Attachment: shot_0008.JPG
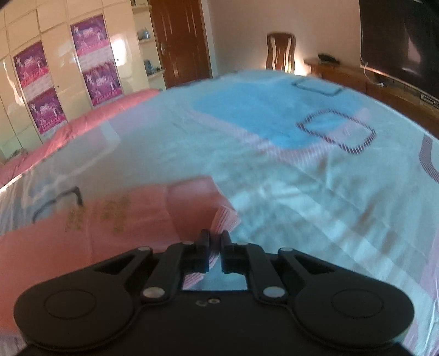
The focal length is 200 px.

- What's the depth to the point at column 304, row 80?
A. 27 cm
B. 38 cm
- B
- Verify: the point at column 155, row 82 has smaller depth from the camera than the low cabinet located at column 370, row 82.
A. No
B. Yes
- A
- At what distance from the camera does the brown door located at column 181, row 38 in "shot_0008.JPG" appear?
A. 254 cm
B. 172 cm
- A
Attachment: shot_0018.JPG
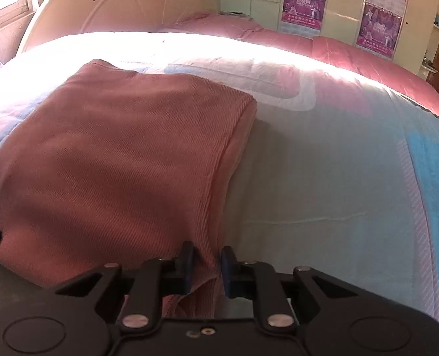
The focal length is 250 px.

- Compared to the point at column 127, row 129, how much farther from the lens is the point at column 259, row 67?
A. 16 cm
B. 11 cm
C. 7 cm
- A
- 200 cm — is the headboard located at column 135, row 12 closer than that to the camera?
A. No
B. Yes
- B
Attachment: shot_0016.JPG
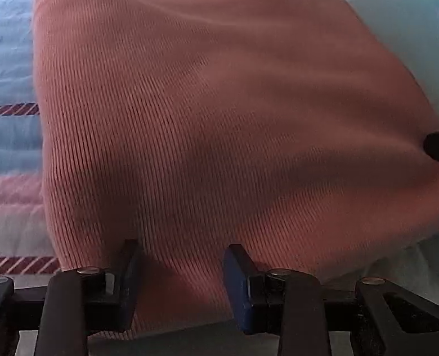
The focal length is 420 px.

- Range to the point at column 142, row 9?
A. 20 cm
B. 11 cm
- A
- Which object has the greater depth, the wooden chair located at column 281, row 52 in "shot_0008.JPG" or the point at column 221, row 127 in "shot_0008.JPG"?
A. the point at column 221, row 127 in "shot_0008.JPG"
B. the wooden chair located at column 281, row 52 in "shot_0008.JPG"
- B
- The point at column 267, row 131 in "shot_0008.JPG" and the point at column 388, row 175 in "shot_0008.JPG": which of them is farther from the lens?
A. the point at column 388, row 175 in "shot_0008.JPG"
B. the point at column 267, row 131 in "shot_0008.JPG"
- B
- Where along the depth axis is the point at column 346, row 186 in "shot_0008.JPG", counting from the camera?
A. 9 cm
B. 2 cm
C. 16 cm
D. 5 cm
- C
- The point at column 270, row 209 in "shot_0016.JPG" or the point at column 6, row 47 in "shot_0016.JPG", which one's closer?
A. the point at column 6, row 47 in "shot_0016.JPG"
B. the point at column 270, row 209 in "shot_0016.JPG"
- B
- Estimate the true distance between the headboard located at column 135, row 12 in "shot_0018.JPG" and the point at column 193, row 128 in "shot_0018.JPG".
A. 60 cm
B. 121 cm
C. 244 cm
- B
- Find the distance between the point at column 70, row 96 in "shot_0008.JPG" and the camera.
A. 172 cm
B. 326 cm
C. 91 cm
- A
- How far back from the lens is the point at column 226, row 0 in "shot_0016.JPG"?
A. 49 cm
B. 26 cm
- B
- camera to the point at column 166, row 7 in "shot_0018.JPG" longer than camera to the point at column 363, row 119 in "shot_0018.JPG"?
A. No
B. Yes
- B
